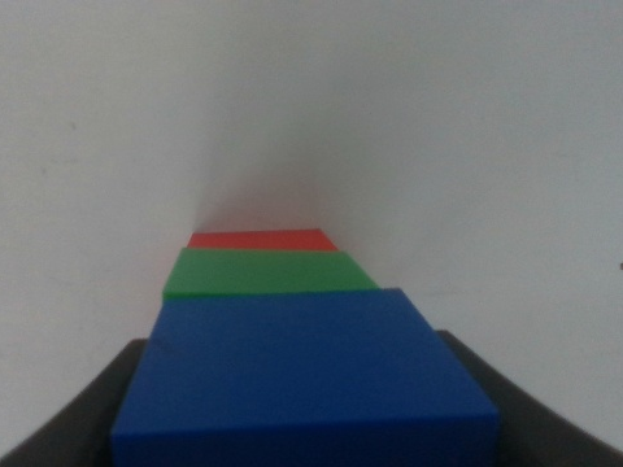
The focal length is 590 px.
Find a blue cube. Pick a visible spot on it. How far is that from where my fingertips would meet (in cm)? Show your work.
Where the fingertips would meet: pixel (296, 386), depth ≈ 11.9 cm
Blue cube: pixel (299, 378), depth ≈ 12.2 cm
Forward = object depth − fingertip depth = 12.2 − 11.9 = 0.3 cm
Right of the fingertips ≈ 0.1 cm
Down from the fingertips ≈ -0.1 cm
Total distance = √(forward² + right² + down²) = √(0.3² + 0.1² + (-0.1)²) = 0.3 cm
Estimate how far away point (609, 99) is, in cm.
24.1
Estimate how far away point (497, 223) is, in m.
0.242
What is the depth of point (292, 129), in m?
0.230
